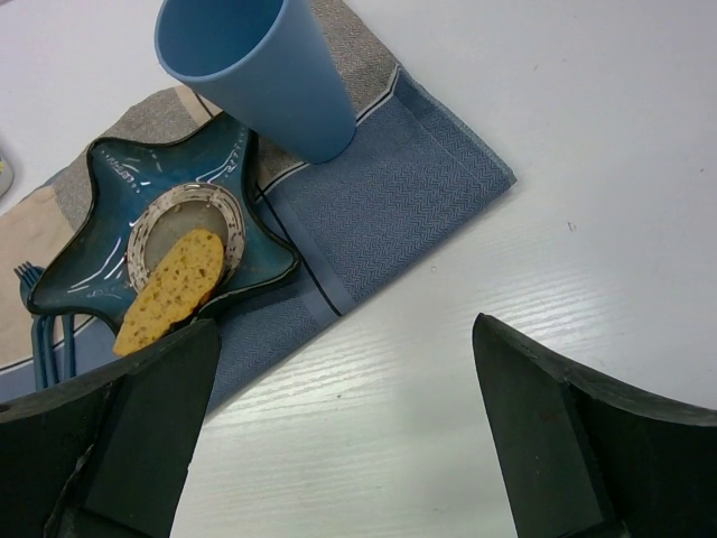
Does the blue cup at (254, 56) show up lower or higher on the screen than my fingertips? In the image, the blue cup at (254, 56) appears higher than the fingertips.
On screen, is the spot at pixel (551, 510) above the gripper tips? No.
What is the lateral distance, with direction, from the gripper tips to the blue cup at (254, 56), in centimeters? Roughly 5 centimeters to the left.
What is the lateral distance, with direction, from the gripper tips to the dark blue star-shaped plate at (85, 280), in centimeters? Roughly 21 centimeters to the left.
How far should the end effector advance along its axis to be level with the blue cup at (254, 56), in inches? 5 inches ahead.
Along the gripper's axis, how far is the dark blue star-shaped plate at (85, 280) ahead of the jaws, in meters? 0.13 meters forward.
